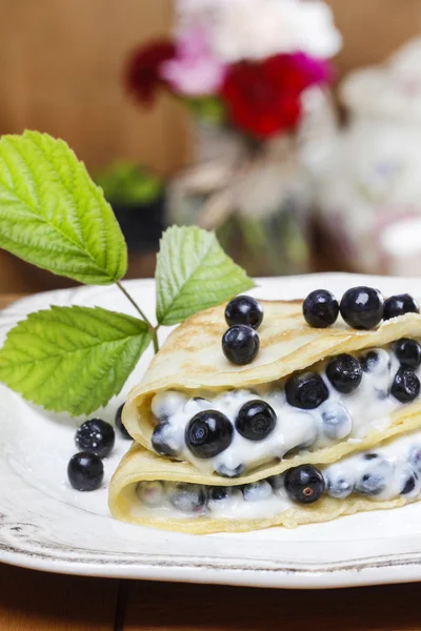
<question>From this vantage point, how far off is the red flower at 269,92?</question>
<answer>26.8 inches</answer>
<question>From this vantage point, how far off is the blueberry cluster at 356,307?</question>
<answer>16.1 inches</answer>
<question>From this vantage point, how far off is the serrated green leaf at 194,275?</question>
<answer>17.8 inches</answer>
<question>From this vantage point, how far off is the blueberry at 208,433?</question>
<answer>15.4 inches</answer>
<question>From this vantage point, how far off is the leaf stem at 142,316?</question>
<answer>17.7 inches</answer>
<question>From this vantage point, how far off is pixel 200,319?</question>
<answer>17.2 inches</answer>
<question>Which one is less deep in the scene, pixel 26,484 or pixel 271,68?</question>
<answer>Pixel 26,484</answer>
